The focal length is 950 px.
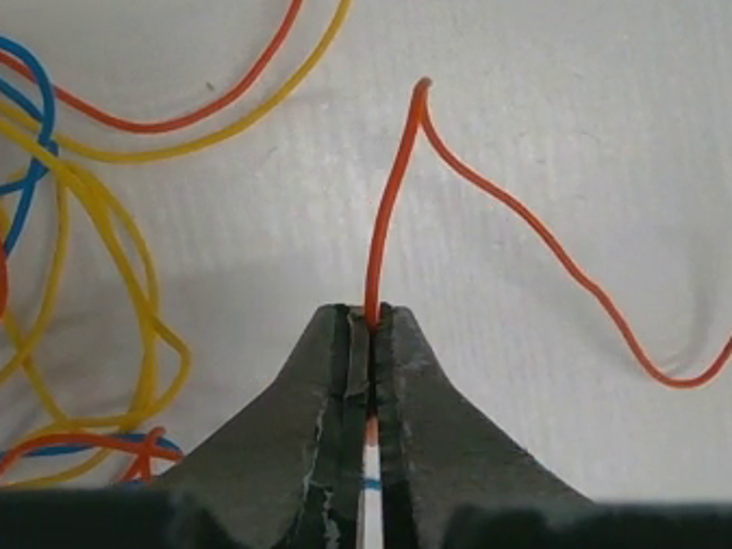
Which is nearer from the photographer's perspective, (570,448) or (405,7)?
(405,7)

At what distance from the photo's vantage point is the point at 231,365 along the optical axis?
0.208m

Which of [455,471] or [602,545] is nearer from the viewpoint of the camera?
[602,545]

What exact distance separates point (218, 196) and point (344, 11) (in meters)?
0.048

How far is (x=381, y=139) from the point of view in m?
0.209

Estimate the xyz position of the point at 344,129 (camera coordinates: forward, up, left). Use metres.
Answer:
(0.207, 0.033, 0.005)

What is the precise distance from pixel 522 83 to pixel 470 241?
39mm

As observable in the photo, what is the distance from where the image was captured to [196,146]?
0.200m

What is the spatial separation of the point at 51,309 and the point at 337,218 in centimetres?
6.3

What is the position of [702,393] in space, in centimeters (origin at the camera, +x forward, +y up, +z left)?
(23.4, -2.9, -8.3)

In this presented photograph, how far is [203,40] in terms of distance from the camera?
19.8cm

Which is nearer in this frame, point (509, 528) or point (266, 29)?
point (509, 528)

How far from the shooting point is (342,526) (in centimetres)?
6.8

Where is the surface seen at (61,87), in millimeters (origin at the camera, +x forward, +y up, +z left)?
(193, 39, 63)

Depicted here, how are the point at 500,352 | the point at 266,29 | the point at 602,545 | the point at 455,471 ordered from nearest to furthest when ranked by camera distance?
the point at 602,545 < the point at 455,471 < the point at 266,29 < the point at 500,352

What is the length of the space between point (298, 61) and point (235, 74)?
14 millimetres

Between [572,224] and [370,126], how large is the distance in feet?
0.176

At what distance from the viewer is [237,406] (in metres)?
0.209

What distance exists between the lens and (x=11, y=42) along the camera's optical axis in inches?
7.42

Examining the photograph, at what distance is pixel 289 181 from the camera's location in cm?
20.6

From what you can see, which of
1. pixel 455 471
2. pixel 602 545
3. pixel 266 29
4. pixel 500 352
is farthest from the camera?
pixel 500 352

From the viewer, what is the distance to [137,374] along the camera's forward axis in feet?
0.666
